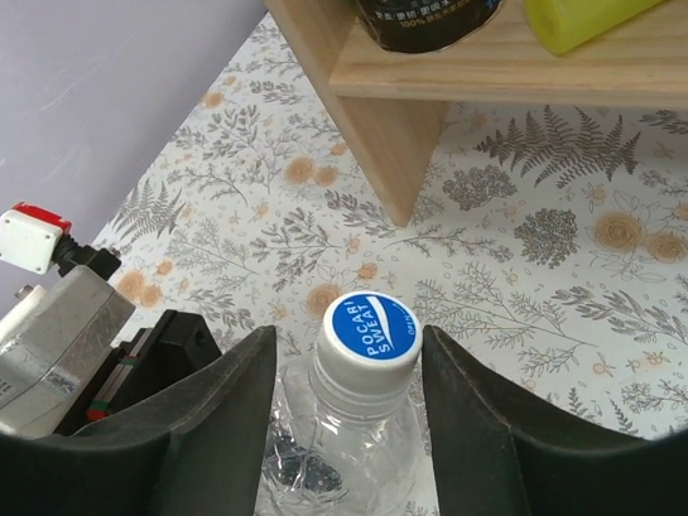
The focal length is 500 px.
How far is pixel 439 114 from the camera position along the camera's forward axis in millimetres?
551

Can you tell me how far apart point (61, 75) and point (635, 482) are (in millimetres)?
746

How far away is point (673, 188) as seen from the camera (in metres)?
0.44

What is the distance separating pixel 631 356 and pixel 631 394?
0.102 feet

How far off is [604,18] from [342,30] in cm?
16.9

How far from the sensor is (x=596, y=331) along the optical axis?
0.41 meters

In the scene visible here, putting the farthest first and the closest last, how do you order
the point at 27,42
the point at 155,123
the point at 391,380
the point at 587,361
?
the point at 155,123 → the point at 27,42 → the point at 587,361 → the point at 391,380

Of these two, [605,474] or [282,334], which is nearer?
[605,474]

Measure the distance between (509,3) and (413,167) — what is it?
0.21 m

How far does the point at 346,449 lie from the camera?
6.18 inches

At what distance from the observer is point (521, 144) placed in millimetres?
518

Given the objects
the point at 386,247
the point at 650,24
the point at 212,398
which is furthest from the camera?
the point at 386,247

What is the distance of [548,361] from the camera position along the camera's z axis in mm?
417

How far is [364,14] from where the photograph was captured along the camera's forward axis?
0.32m

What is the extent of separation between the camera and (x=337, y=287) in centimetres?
52.5

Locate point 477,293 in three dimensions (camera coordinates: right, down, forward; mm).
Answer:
(126, 34, 466)

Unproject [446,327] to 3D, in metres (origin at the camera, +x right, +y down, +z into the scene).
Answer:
(0.096, 0.065, 0.462)

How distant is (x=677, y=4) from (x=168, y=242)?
1.871 ft

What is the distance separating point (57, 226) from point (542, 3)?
26.4 cm

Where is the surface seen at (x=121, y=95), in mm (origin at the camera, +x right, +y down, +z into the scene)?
(-310, -227, 700)

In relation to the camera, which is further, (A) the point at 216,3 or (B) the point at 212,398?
(A) the point at 216,3

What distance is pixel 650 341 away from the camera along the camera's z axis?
0.39m
